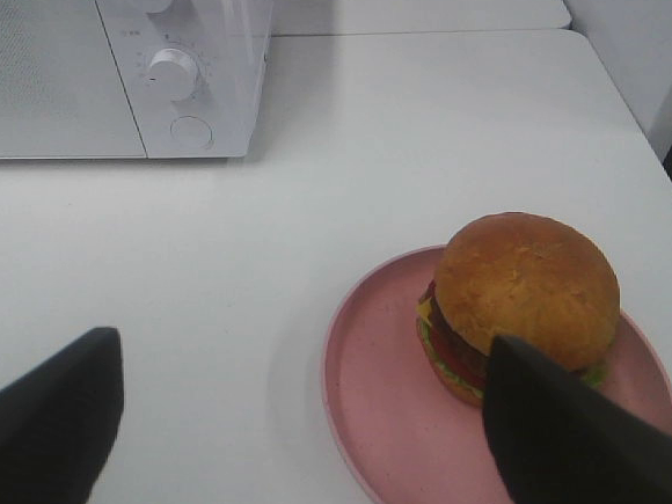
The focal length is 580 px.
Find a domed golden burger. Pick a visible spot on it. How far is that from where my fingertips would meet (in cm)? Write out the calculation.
Where the fingertips would meet: pixel (310, 371), depth ≈ 12.0 cm
Domed golden burger: pixel (524, 290), depth ≈ 29.9 cm
Ahead = object depth - fingertip depth = 29.9 - 12.0 = 17.9 cm
Right of the fingertips ≈ 11.0 cm
Down from the fingertips ≈ 0.4 cm
Total distance = √(ahead² + right² + down²) = √(17.9² + 11.0² + 0.4²) = 21.0 cm
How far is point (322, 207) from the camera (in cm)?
48.6
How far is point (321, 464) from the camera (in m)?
0.34
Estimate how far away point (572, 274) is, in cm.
30.3
